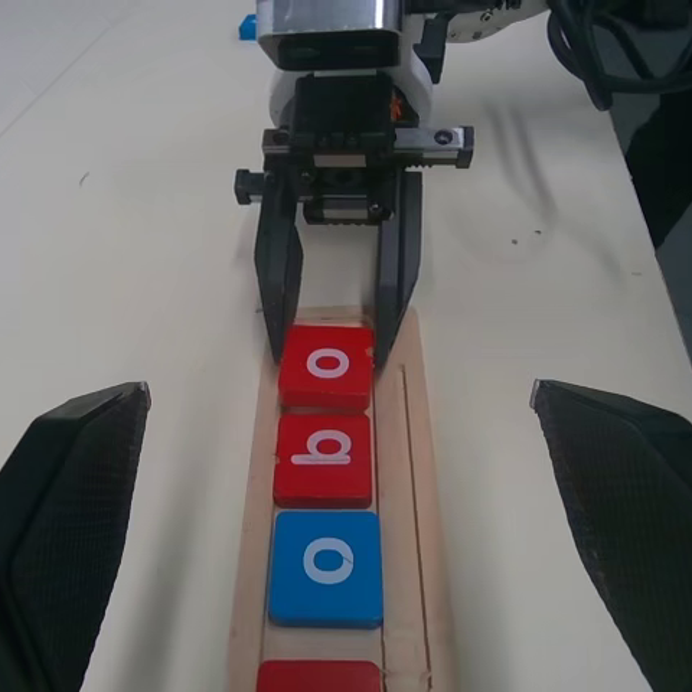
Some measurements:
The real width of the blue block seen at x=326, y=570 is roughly three centimetres.
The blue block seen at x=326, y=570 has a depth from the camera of fifteen centimetres.
